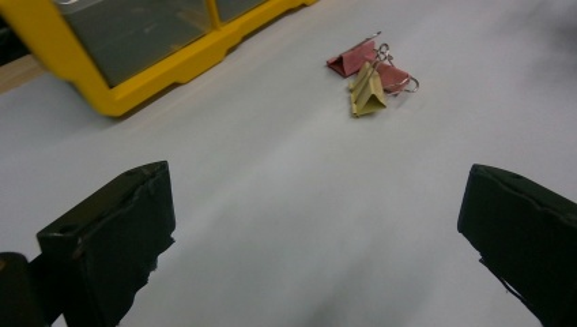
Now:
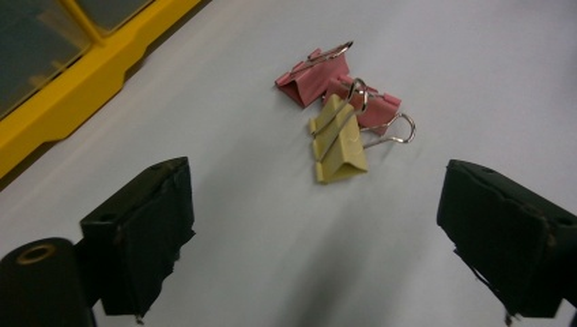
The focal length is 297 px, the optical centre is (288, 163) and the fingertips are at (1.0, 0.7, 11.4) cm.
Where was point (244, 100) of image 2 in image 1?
[304, 72]
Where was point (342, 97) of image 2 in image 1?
[371, 62]
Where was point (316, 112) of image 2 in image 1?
[353, 79]
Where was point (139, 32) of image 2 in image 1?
[241, 25]
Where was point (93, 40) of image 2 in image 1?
[214, 26]
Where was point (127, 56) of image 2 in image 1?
[231, 39]
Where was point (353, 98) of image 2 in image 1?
[379, 67]
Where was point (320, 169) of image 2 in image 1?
[354, 107]
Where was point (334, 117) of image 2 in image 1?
[365, 73]
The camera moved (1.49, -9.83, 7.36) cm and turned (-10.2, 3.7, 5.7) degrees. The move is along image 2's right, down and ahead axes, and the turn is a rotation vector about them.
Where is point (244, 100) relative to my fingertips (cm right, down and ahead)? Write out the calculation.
Same point in image 1: (304, 72)
Lens distortion: small
Without the rotation = (304, 72) rotated by (10.2, -3.7, -5.7) degrees = (273, 10)
Parallax in y = 10 - 100 = -90 px
Pixels from centre = 10 - 163 = -153 px
Depth = (focal length * move down - pixels from centre * move ahead) / parallax = (297 * (-9.83) - (-153) * 7.36) / (-90) = (-2919.51 - (-1126.08)) / (-90) = -1793.43 / (-90) = 19.9 cm
Right of the camera = (x - centre x) * depth / focal length = (244 - 288) * 19.9 / 297 = -2.9 cm
Down from the camera = (y - centre y) * depth / focal length = (100 - 163) * 19.9 / 297 = -4.2 cm
Offset = (right, down, depth) - fingertips = (-2.9, -4.2, 19.9) - (1.0, 0.7, 11.4) = (-3.9, -4.9, 8.5) cm
Between the fingers? no
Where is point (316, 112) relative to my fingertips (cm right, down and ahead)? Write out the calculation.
Same point in image 1: (353, 79)
Lens distortion: small
Without the rotation = (353, 79) rotated by (10.2, -3.7, -5.7) degrees = (325, 14)
Parallax in y = 14 - 112 = -98 px
Pixels from centre = 14 - 163 = -149 px
Depth = (focal length * move down - pixels from centre * move ahead) / parallax = (297 * (-9.83) - (-149) * 7.36) / (-98) = (-2919.51 - (-1096.64)) / (-98) = -1822.87 / (-98) = 18.6 cm
Right of the camera = (x - centre x) * depth / focal length = (316 - 288) * 18.6 / 297 = 1.8 cm
Down from the camera = (y - centre y) * depth / focal length = (112 - 163) * 18.6 / 297 = -3.2 cm
Offset = (right, down, depth) - fingertips = (1.8, -3.2, 18.6) - (1.0, 0.7, 11.4) = (0.8, -3.9, 7.2) cm
Between the fingers? no
